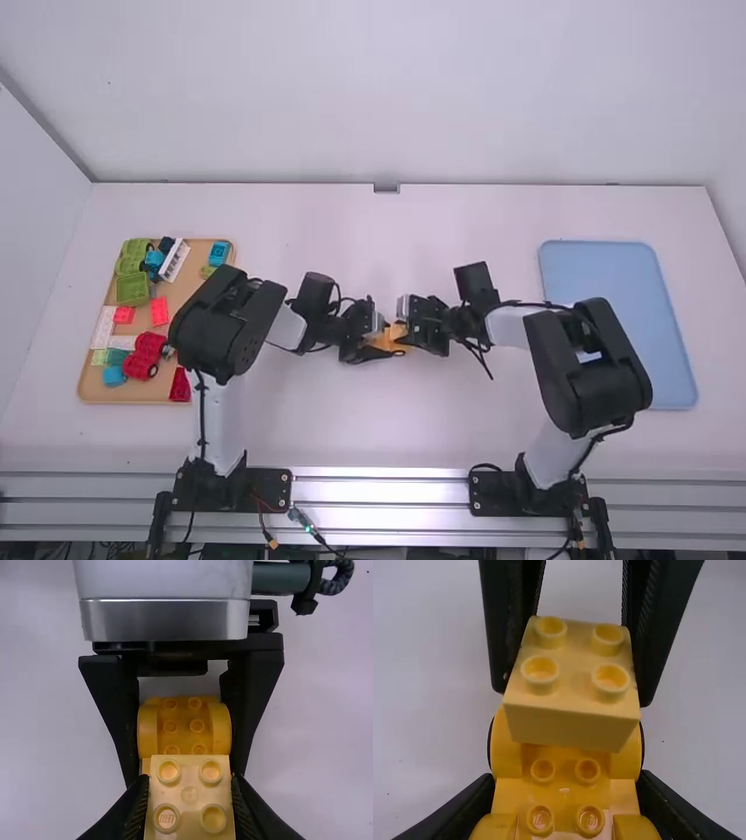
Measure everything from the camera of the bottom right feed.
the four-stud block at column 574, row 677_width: 1.2 inches
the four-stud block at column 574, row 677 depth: 2.3 inches
